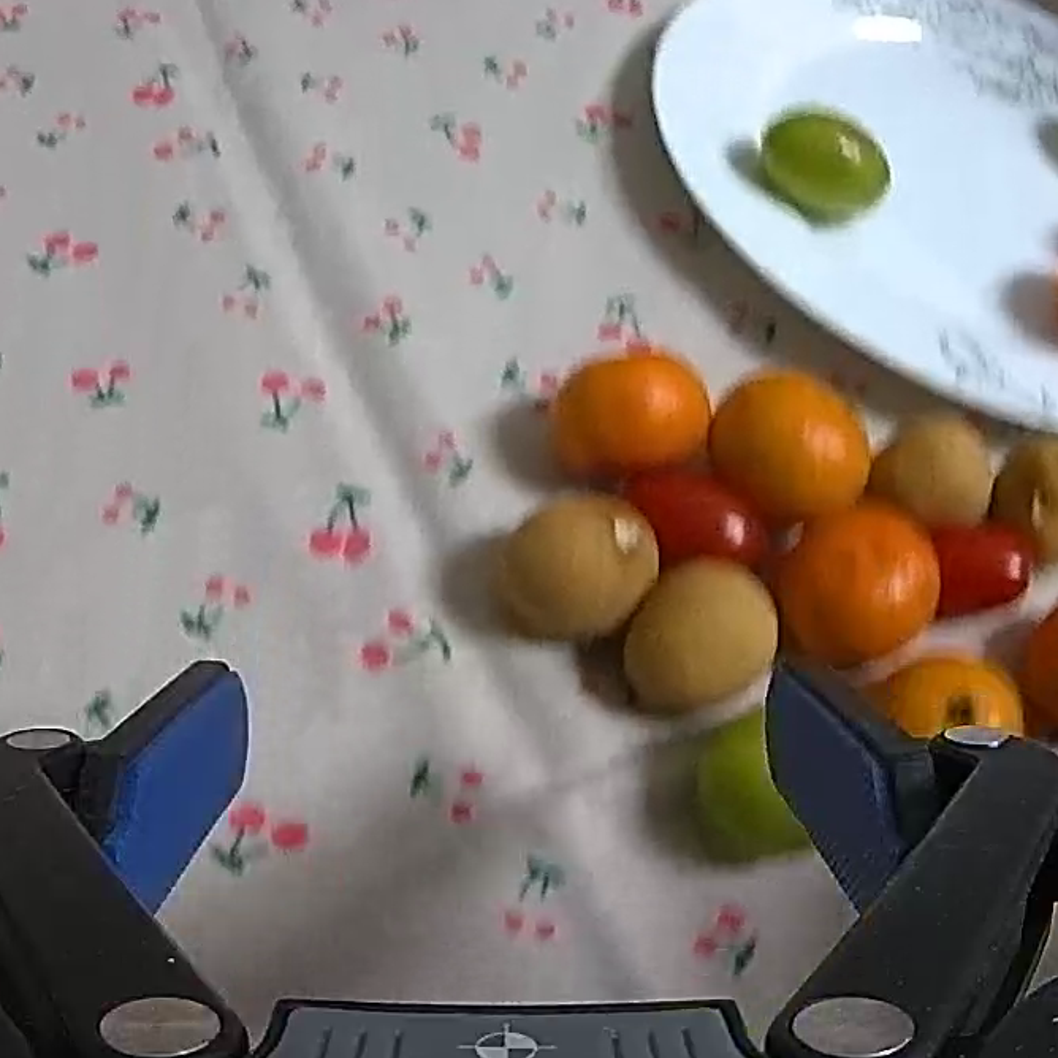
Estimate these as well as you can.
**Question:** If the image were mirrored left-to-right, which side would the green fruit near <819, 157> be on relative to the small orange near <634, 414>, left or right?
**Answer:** left

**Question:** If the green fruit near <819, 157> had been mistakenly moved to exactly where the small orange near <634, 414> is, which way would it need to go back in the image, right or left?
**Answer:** right

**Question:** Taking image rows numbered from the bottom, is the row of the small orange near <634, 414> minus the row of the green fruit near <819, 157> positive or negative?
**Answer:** negative

